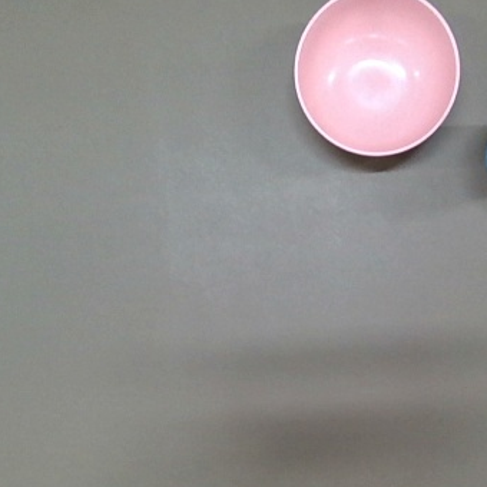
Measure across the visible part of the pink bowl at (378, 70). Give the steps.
Physical size: about 13.5 cm
Edge pixels: (294, 70), (460, 70)
Apparent size = 460 - 294 = 166 px
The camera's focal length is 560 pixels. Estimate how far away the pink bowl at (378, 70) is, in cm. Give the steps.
Depth = focal length * physical size / apparent size = 560 * 13.5 / 166 = 45.5 cm
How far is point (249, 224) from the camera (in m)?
0.518
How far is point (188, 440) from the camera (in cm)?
54.2
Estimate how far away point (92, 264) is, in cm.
52.4
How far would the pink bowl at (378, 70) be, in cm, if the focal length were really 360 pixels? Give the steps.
Depth = focal length * physical size / apparent size = 360 * 13.5 / 166 = 29.3 cm
